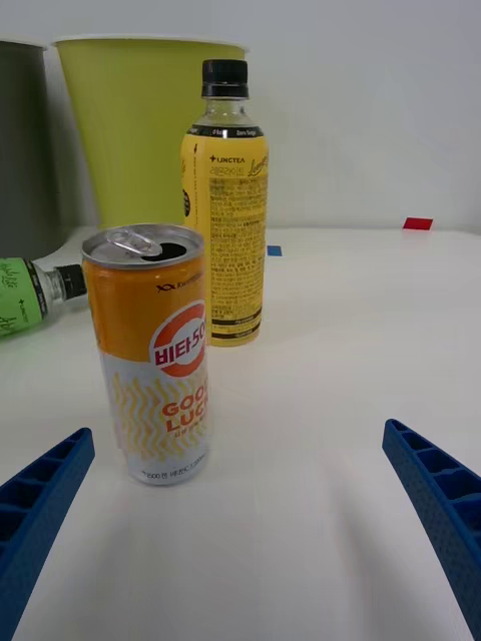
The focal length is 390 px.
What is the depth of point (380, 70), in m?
0.513
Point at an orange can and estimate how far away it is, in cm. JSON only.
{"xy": [147, 301], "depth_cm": 15.5}
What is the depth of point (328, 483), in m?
0.223
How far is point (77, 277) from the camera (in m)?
0.361
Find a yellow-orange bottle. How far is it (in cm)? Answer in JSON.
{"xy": [224, 165], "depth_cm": 25.8}
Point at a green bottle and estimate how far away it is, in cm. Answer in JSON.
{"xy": [25, 294], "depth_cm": 32.3}
